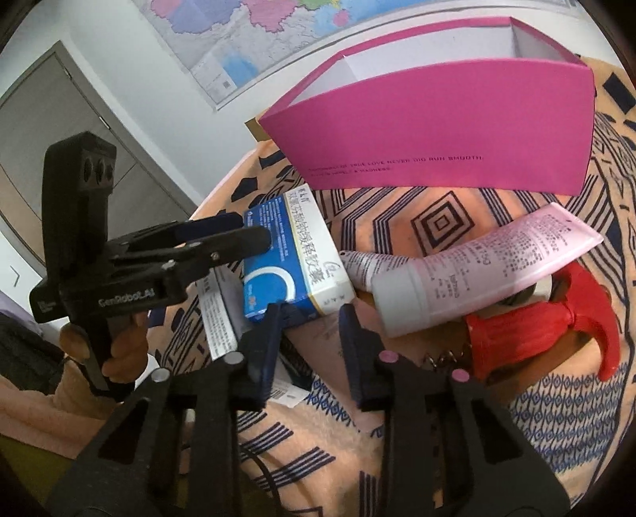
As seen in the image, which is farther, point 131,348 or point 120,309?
point 131,348

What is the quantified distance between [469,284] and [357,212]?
142 mm

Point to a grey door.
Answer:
(59, 119)

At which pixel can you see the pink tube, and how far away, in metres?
[485, 266], 0.089 metres

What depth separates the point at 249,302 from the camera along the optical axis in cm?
13.2

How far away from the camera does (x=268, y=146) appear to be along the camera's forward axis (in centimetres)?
49.5

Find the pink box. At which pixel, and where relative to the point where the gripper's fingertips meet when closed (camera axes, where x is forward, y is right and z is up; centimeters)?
(437, 131), offset (1.1, 9.0, 12.0)

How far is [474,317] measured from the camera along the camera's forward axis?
0.287ft

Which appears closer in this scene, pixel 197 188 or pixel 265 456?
pixel 265 456

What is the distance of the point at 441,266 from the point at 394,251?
0.073 metres

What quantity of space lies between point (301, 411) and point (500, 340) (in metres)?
0.120

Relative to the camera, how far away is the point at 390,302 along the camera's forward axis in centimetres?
10.4

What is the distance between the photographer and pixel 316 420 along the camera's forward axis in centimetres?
12.1

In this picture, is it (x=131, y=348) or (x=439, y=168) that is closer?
(x=131, y=348)

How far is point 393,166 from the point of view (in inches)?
7.60

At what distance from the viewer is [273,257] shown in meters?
0.149

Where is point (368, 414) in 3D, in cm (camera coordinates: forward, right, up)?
(10.0, 3.0, -8.2)

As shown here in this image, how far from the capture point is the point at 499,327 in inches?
3.05

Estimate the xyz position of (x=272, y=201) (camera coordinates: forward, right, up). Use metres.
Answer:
(0.196, -0.030, 0.039)

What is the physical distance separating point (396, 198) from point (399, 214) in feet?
0.071
